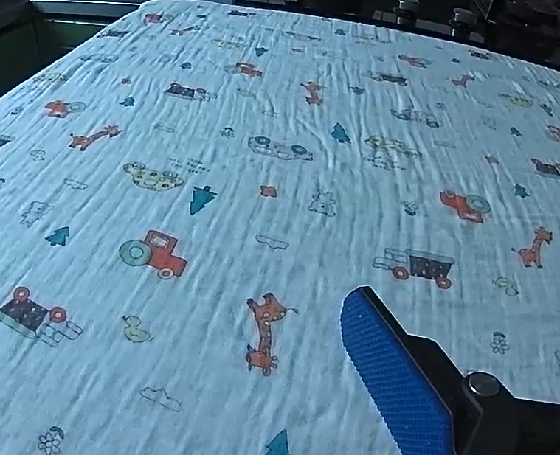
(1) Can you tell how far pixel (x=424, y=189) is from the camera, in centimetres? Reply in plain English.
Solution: Pixel (x=424, y=189) is at a depth of 35.5 cm.
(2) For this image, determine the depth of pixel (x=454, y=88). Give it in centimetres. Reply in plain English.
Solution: The camera is separated from pixel (x=454, y=88) by 50.0 cm.
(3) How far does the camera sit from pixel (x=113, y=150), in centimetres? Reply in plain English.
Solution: The distance between the lens and pixel (x=113, y=150) is 36.0 cm.
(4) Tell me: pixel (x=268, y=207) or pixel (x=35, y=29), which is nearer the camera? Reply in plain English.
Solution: Between pixel (x=35, y=29) and pixel (x=268, y=207), the nearer to the camera turns out to be pixel (x=268, y=207).
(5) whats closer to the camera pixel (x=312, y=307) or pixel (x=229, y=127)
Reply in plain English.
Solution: Of pixel (x=312, y=307) and pixel (x=229, y=127), nearest the camera position is pixel (x=312, y=307).
